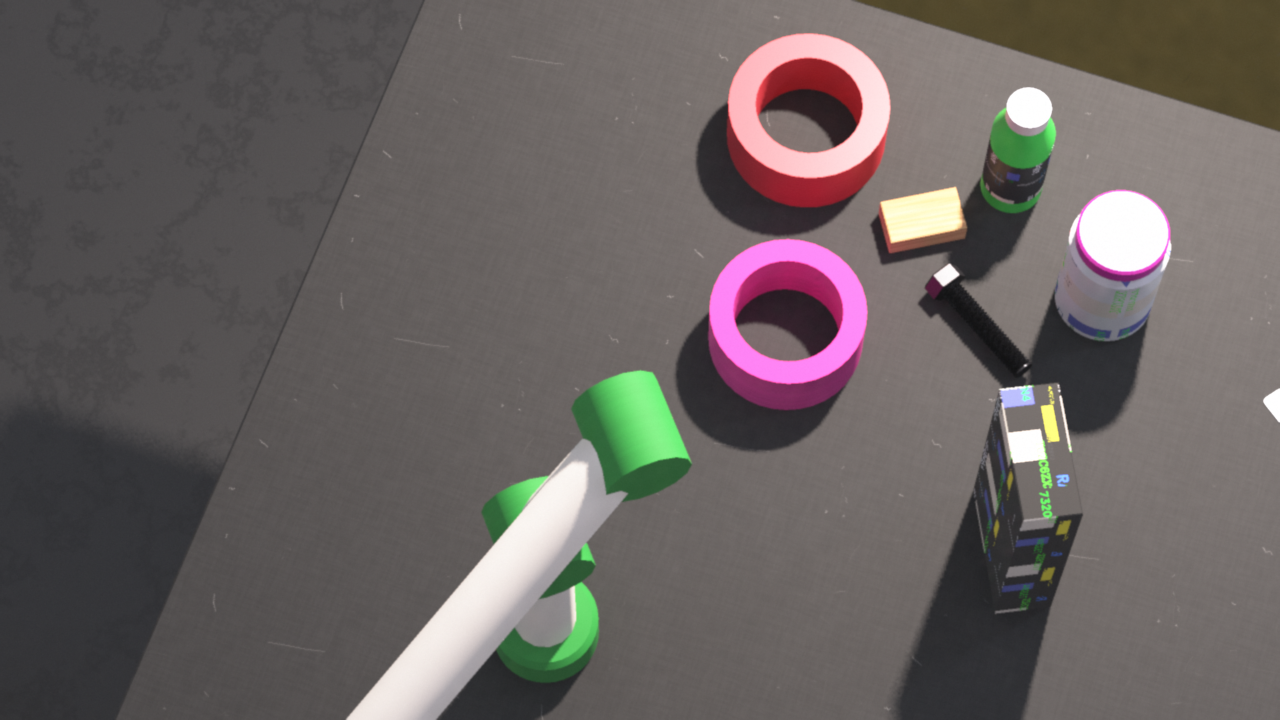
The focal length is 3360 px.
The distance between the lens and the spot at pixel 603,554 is 2.29 m.
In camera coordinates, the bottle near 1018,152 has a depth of 2.31 m.
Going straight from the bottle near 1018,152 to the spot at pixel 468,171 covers 0.39 m.
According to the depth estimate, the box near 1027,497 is 2.11 m from the camera.
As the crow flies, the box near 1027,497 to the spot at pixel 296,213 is 1.25 m.
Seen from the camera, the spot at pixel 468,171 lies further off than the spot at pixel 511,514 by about 0.33 m.
